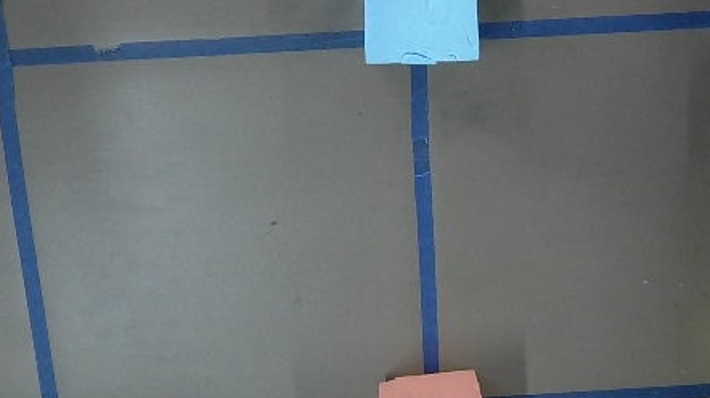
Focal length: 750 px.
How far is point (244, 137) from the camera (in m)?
0.451
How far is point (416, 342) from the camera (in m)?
0.477
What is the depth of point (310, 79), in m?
0.446
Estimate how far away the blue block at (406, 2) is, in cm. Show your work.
True span ≈ 5.6 cm
Edge pixels: (365, 3), (476, 1)
Apparent span = sqrt((476 - 365)^2 + (3 - 1)^2) = 111 px
Depth = focal length * true span / apparent span = 750 * 5.6 / 111 = 37.8 cm
